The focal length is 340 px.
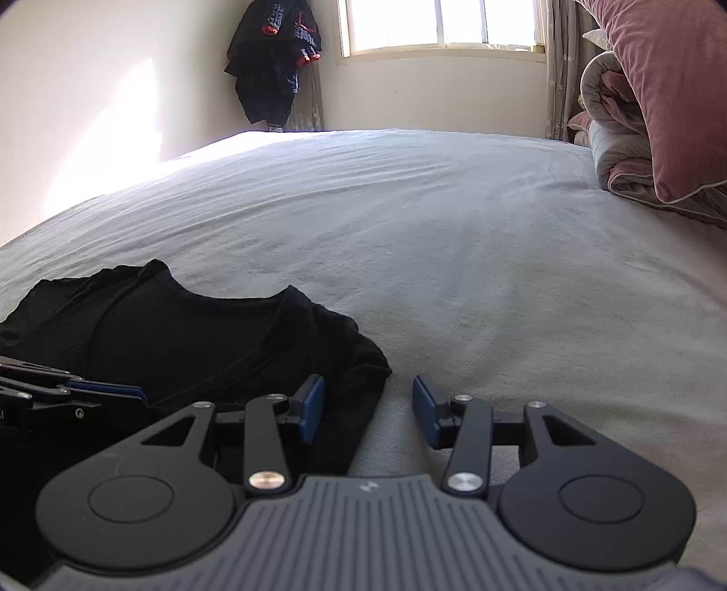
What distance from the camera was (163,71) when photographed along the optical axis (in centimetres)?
141.4

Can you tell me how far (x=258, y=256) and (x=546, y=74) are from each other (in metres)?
2.087

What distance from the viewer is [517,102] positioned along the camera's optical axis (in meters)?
1.619

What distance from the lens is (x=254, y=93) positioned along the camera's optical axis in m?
1.829

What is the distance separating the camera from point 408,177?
0.487 metres

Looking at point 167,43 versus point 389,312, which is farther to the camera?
point 167,43

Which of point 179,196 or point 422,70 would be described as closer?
point 179,196

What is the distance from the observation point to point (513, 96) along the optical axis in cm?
161.5

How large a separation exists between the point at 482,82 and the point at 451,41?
0.411m

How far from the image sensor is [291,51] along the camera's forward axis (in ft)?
5.656

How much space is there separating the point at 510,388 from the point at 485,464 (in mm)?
95

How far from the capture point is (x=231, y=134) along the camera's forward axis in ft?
6.573

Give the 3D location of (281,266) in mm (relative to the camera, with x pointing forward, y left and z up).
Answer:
(274, 70, 29)

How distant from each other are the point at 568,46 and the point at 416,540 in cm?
214.2

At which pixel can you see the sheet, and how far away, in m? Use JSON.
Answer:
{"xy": [454, 237], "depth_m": 0.290}

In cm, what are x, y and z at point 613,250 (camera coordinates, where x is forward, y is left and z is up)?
(24.7, -22.7, 4.7)

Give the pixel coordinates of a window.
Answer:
(435, 27)

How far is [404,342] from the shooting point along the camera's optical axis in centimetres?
18.2

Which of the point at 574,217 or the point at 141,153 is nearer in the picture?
the point at 574,217
